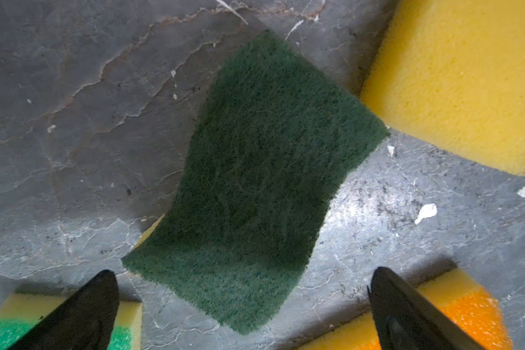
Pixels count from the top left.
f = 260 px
<question>Which way, rightward or leftward in the camera's view, must the yellow sponge at (502, 26) be slid to knock into the dark-green sponge at (285, 132)?</question>
<answer>leftward</answer>
<question>Counting objects from the left edge of the photo, would the yellow sponge at (502, 26) be counted before the dark-green sponge at (285, 132)?</question>
<answer>no</answer>
